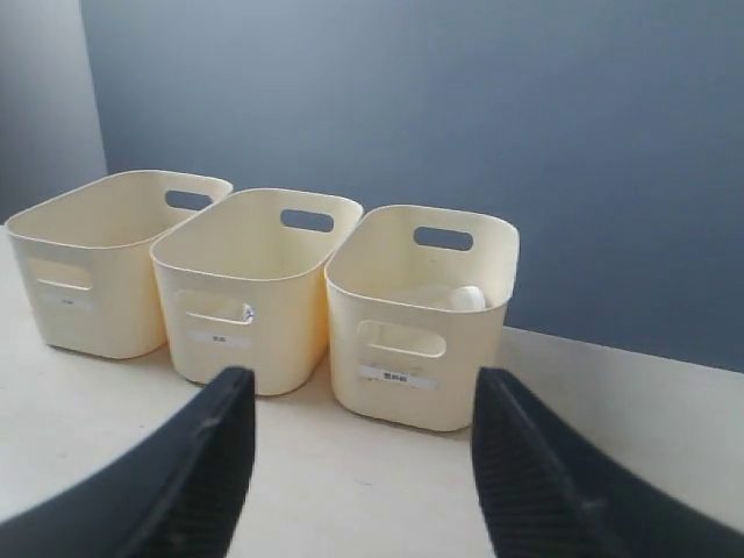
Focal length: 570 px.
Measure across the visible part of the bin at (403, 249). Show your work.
Physical size ≈ 15.6 cm
Edges: (329, 296), (500, 331)
Size in the image = sqrt((500 - 329)^2 + (331 - 296)^2) = 175 px
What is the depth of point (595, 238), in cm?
94.5
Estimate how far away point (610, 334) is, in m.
0.997
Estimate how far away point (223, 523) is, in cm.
9.7
